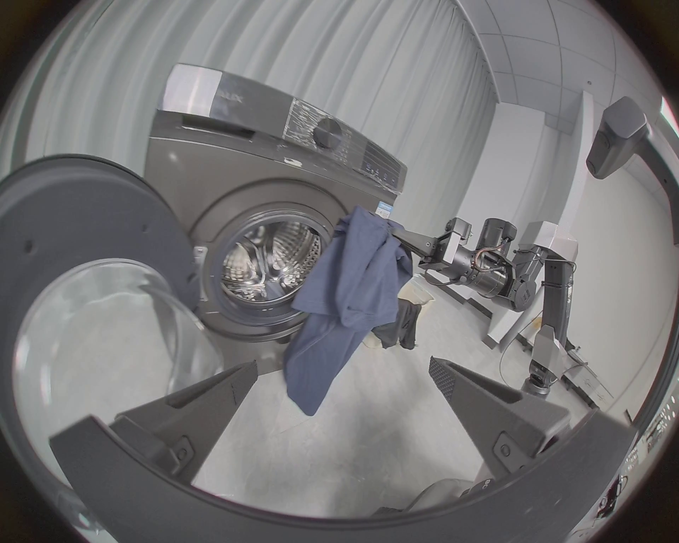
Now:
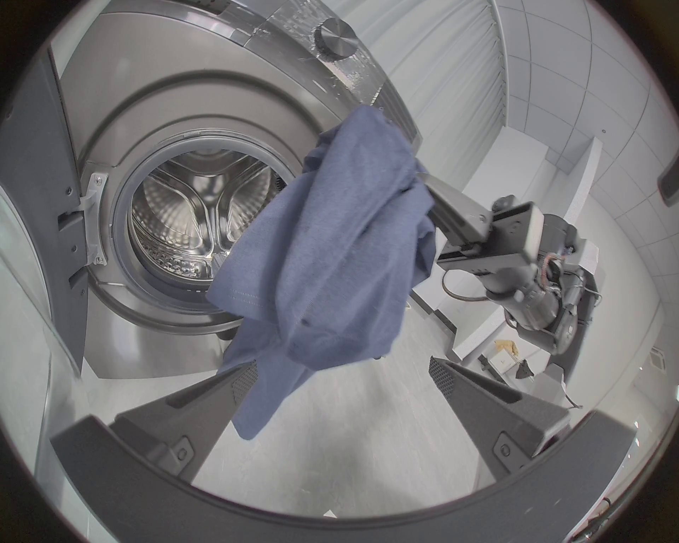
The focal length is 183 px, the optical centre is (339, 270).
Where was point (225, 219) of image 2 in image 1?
[270, 254]
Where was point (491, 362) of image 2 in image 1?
[530, 341]
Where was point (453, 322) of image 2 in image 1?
[489, 308]
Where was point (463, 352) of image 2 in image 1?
[498, 335]
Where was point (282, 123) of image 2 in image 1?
[307, 197]
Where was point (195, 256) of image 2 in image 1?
[251, 286]
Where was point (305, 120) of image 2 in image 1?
[320, 191]
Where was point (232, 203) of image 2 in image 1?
[274, 241]
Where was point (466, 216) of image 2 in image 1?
[417, 245]
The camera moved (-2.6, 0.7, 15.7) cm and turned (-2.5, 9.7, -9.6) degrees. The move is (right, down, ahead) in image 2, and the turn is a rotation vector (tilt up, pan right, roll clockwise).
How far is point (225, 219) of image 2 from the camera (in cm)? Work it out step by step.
Match in image 1: (270, 254)
Lens distortion: too large to triangulate
Depth ≈ 49.2 cm
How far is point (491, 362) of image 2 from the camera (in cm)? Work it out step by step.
Match in image 1: (530, 341)
Lens distortion: too large to triangulate
Depth ≈ 177.7 cm
